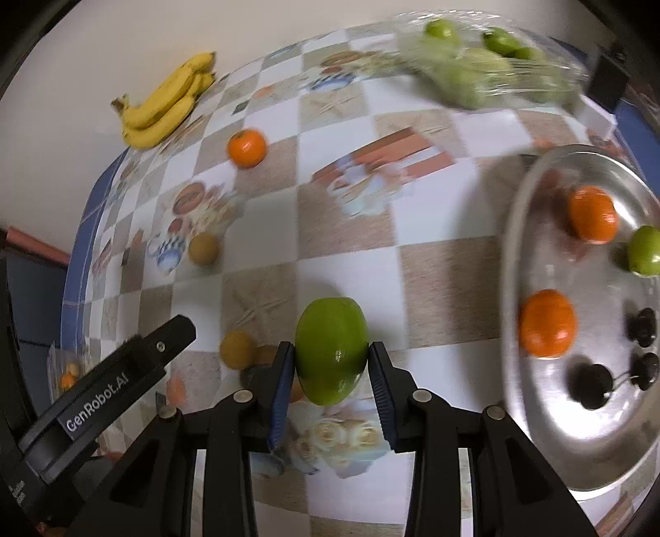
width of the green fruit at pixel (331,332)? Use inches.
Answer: 1.2
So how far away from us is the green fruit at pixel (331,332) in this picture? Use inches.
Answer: 4.0
